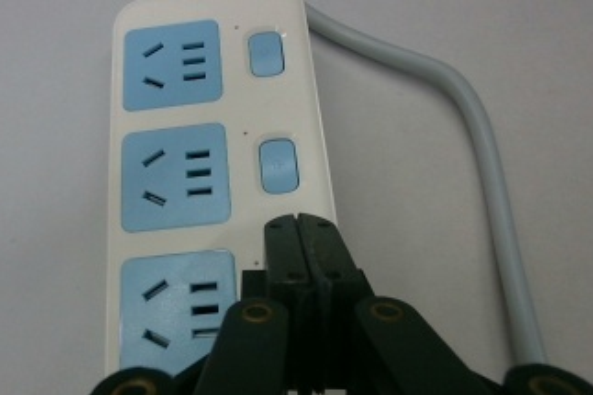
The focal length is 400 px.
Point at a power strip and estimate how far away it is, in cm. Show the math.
Location: (219, 168)
Endpoints: (109, 187), (329, 187)
Apparent size = 329 − 109 = 220 px
True size ≈ 7.1 cm
Distance from the camera = focal length × true size ÷ apparent size = 400 × 7.1 ÷ 220 = 12.9 cm
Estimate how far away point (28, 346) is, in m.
0.145
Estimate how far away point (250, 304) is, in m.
0.074
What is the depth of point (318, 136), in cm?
13.0
